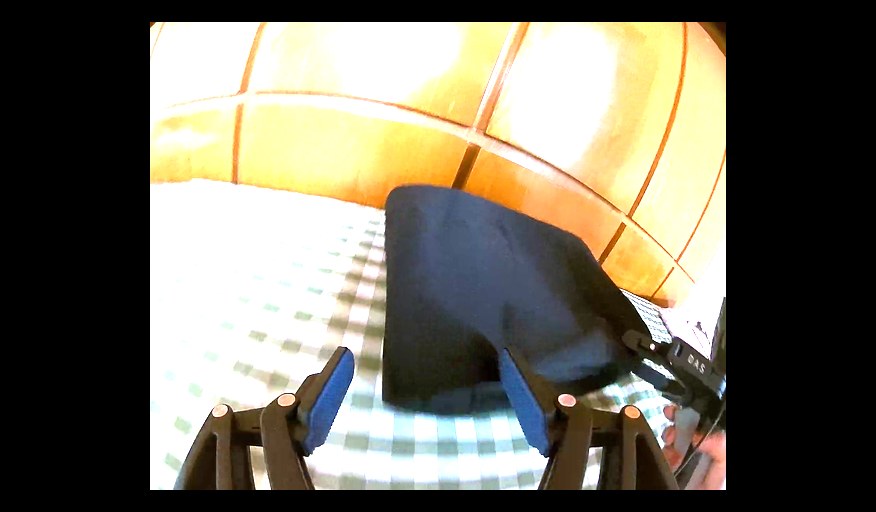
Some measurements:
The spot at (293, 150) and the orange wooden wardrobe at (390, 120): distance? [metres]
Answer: roughly 0.163 metres
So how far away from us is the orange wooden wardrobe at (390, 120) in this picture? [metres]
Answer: roughly 0.328 metres
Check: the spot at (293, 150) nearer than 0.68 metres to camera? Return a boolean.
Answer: true
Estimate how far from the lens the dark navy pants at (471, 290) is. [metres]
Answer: roughly 0.175 metres
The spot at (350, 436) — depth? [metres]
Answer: roughly 0.114 metres
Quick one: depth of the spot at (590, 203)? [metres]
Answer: roughly 0.428 metres
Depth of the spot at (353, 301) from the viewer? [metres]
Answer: roughly 0.203 metres
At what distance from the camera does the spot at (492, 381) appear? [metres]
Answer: roughly 0.123 metres
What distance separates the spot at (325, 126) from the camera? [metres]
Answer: roughly 0.318 metres
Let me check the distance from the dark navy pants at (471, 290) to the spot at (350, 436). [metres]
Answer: roughly 0.128 metres
